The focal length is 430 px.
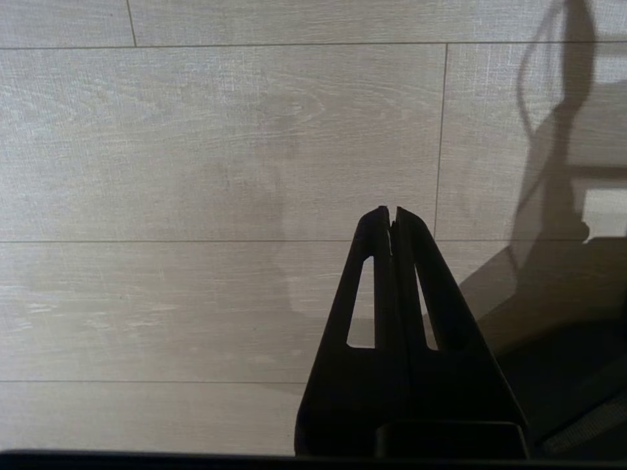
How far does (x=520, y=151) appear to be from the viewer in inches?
15.97

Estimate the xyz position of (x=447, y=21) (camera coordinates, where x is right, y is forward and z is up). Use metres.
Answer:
(0.121, 0.371, 0.191)

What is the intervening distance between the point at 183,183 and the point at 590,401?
417 mm

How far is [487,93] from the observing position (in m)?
0.39

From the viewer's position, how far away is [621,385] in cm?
28.2

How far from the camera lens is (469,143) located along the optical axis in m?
0.41

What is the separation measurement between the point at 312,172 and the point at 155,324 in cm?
27.5

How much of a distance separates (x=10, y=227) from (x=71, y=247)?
2.68 inches

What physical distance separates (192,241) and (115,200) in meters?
0.09

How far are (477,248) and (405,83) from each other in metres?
0.19

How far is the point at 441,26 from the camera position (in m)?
0.37

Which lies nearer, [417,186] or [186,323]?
[417,186]

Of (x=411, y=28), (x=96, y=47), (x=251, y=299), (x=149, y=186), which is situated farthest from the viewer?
(x=251, y=299)

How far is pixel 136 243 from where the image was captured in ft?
1.62

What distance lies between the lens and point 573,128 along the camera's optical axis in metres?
0.39

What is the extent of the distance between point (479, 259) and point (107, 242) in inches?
16.34

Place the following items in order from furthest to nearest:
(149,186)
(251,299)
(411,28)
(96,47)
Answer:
(251,299) → (149,186) → (96,47) → (411,28)

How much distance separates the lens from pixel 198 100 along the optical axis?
0.42 meters

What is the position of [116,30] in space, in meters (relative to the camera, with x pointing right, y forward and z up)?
(-0.179, 0.409, 0.188)

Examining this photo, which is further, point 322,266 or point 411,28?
point 322,266

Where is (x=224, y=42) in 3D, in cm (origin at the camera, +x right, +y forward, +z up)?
(-8.1, 40.1, 17.7)

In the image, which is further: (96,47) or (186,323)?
(186,323)

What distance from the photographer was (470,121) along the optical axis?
40.1cm
